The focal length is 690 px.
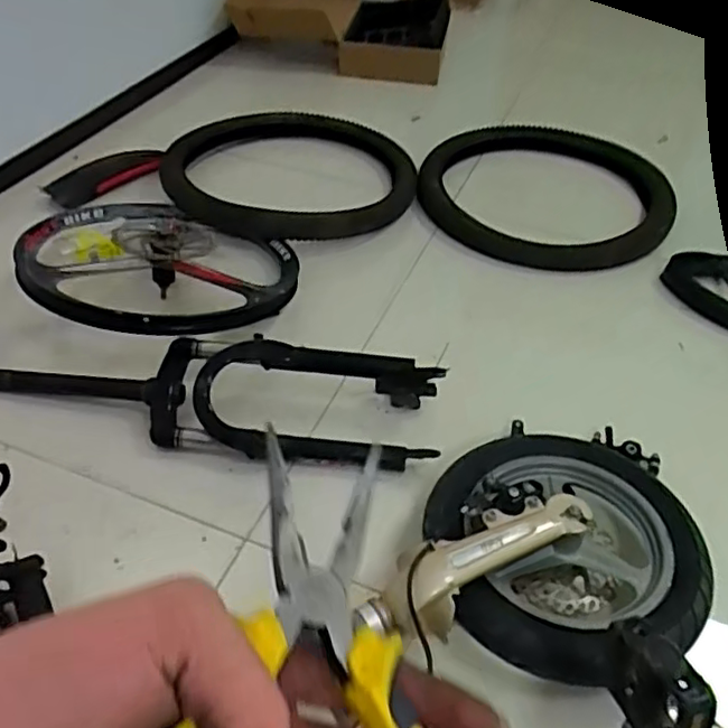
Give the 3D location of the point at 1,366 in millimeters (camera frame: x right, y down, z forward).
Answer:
(-496, 4, 947)

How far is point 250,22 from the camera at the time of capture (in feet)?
6.054

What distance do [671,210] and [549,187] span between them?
23.4cm

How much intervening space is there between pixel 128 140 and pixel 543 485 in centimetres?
116.7

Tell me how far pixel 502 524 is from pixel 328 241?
673mm

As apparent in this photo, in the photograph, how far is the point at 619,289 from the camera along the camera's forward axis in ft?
3.871

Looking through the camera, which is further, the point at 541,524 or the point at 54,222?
the point at 54,222

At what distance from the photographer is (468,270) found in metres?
1.211

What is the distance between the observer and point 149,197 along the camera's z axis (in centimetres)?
119.9

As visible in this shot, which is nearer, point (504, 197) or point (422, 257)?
point (422, 257)

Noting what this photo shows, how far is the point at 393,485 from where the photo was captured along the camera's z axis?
86.4 cm

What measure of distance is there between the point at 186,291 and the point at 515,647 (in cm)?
72.9

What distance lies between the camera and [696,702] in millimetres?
420

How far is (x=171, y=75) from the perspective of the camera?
5.635 feet

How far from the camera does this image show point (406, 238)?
1279 mm

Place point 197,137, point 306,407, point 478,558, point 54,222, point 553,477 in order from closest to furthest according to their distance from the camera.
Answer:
point 478,558, point 553,477, point 306,407, point 54,222, point 197,137

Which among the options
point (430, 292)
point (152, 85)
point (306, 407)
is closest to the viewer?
point (306, 407)

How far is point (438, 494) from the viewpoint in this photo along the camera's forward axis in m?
0.787

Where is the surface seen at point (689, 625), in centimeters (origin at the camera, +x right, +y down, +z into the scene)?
(31.0, 24.9, 65.8)

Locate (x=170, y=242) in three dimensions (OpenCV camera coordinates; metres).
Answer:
(-0.291, -0.183, 1.042)

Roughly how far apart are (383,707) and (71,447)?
0.803 m

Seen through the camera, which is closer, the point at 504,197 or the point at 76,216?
the point at 76,216

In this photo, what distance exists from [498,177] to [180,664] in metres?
1.409
